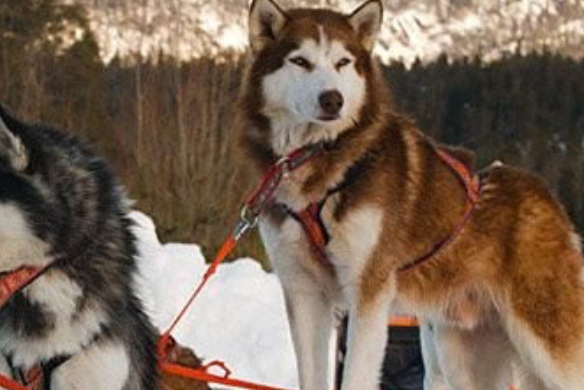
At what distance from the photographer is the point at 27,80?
26.9m

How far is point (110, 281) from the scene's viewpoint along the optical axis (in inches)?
180

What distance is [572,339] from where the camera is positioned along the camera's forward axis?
26.7ft

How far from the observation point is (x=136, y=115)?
22.0 metres

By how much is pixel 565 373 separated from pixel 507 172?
3.64 ft

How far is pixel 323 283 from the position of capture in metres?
7.61

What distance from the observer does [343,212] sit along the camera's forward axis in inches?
293

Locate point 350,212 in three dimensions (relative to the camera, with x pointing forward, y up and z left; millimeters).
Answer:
(7459, -87, -281)

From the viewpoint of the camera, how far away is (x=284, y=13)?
24.9ft

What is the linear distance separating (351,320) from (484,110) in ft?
246

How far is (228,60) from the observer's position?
23.2 metres

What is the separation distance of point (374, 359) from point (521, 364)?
1.03 m

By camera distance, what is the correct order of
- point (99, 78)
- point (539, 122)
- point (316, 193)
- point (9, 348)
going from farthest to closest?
point (539, 122)
point (99, 78)
point (316, 193)
point (9, 348)

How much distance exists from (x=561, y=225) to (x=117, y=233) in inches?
157

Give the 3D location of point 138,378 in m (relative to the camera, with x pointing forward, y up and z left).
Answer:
(4.57, -0.56, 0.46)

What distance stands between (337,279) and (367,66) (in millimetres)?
1080

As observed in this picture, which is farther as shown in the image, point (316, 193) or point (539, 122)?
point (539, 122)

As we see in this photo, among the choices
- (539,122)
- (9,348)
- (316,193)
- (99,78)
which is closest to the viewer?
(9,348)

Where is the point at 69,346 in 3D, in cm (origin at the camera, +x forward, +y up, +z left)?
(438, -44, 65)

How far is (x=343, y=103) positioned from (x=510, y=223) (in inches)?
49.7

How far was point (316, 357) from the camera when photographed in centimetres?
761

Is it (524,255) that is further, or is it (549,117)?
(549,117)

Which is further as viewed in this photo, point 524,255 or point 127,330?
point 524,255
